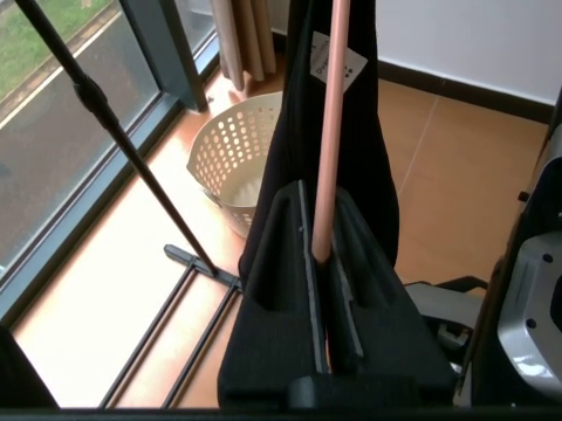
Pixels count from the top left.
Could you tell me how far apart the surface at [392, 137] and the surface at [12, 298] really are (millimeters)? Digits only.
1413
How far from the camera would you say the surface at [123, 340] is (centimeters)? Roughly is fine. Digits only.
114
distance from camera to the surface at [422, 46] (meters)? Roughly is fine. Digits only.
1.44
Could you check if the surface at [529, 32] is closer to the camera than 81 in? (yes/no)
Yes
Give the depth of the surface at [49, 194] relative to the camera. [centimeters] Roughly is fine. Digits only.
127
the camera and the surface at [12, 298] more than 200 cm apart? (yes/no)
No
